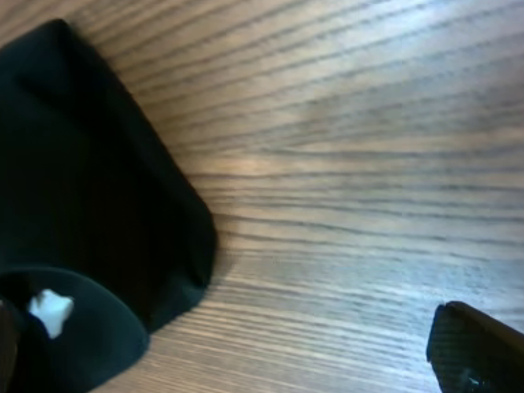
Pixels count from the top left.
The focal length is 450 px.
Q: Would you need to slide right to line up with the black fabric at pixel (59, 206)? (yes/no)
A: No.
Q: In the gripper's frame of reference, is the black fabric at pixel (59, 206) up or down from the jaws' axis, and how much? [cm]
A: Move 3.0 cm down.
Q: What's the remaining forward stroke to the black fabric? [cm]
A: Looks like 10.1 cm.
